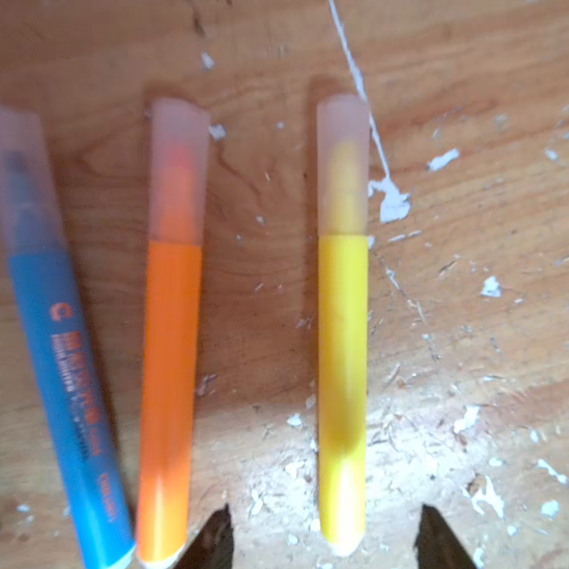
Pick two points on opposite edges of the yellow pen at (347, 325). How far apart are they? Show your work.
Physical span ≈ 1.5 cm
Opposite edges: (319, 325), (367, 325)
Span in the image = 367 - 319 = 48 px
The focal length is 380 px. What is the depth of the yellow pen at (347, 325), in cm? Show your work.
Depth = focal length · physical span / span in the image = 380 · 1.5 / 48 = 11.9 cm
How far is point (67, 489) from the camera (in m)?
0.12
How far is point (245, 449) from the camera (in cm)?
13.2
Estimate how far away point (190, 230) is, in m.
0.11
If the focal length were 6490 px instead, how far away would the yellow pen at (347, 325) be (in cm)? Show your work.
Depth = focal length · physical span / span in the image = 6490 · 1.5 / 48 = 202.8 cm
